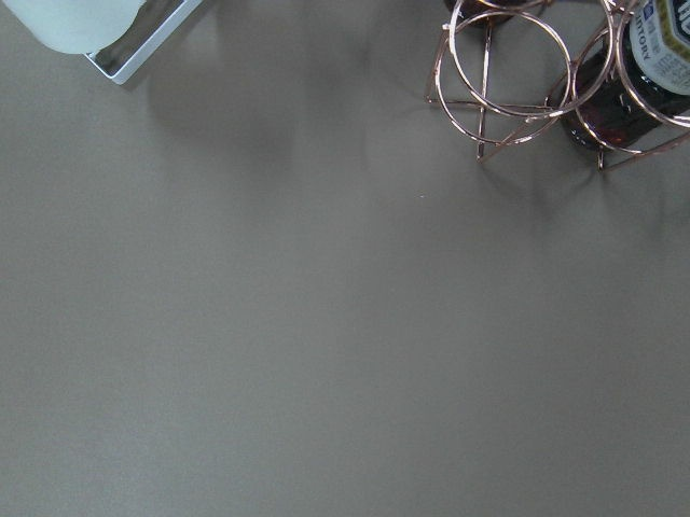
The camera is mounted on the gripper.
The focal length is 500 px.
i need the depth for the spot at [54, 281]
Measure in centimetres.
About 39.0 centimetres.

Please report the distance between the lens and the spot at [612, 180]. Measure in centimetres.
The spot at [612, 180] sits about 37.2 centimetres away.

Guess how far the spot at [120, 161] is from the lens. Measure in centimetres.
Around 38.9 centimetres.

What's the depth of the spot at [275, 399] in this frame in centimetres?
Maybe 38.1 centimetres.

Please verify whether the lens is less than 71 centimetres from the spot at [500, 327]. Reply YES or NO.
YES.

The spot at [164, 288] is less than 80 centimetres from camera, true? Reply YES or NO.
YES.

At what distance from the camera does the spot at [607, 474] appear in centimetres?
That's 36.9 centimetres.

The spot at [54, 281] from the spot at [612, 180], distance in centimetres?
It comes to 43.2 centimetres.

